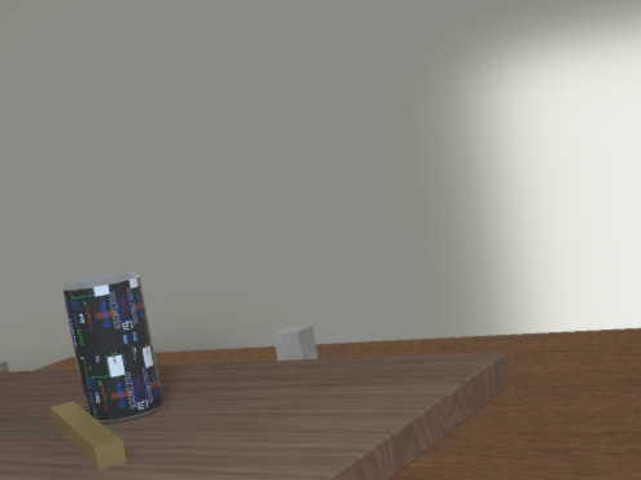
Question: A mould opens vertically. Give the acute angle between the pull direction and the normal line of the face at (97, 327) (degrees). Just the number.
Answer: 90

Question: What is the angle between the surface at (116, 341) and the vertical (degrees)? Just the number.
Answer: 0

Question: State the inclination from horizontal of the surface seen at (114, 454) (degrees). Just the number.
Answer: 90

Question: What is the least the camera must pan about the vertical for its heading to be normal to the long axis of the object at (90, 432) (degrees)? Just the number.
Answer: 65

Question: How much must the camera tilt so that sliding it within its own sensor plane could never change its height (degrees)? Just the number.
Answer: 85

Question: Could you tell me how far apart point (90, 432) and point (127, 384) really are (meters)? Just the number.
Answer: 0.09

